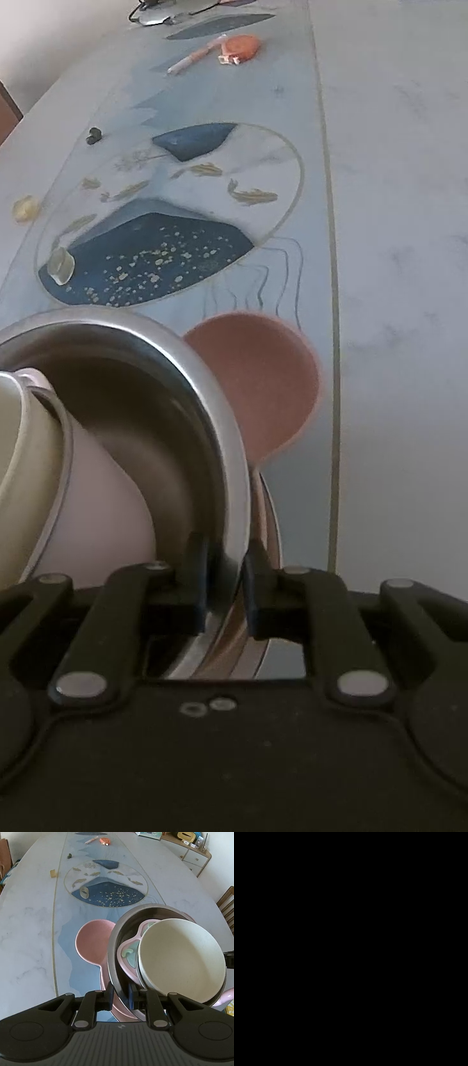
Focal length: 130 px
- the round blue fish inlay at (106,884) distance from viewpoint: 348 millimeters
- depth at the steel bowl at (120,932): 170 millimeters
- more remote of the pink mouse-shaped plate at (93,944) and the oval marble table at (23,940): the oval marble table
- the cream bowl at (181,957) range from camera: 158 millimeters
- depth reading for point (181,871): 500 millimeters
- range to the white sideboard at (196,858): 867 millimeters
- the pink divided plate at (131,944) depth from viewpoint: 154 millimeters
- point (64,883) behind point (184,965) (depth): 171 millimeters
